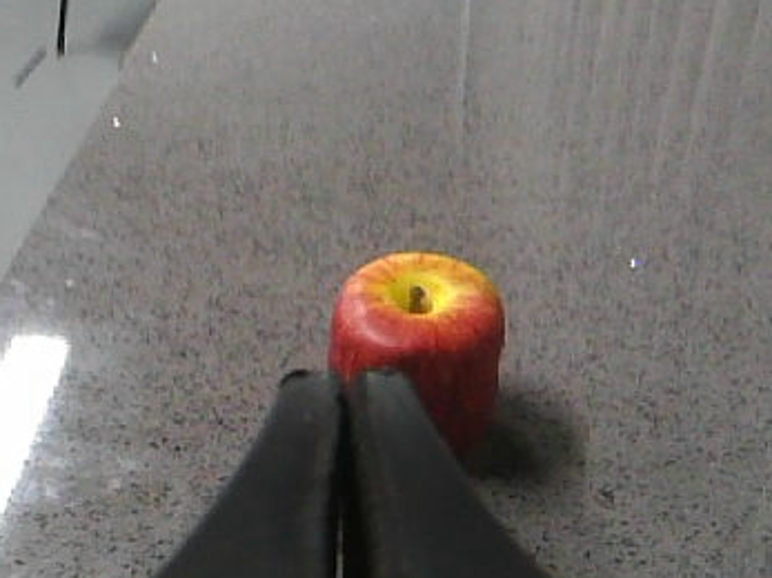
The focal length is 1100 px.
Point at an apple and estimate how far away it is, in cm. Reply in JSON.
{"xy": [417, 312], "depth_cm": 40.2}
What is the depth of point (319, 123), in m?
0.694
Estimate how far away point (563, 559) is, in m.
0.369
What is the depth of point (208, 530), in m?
0.089
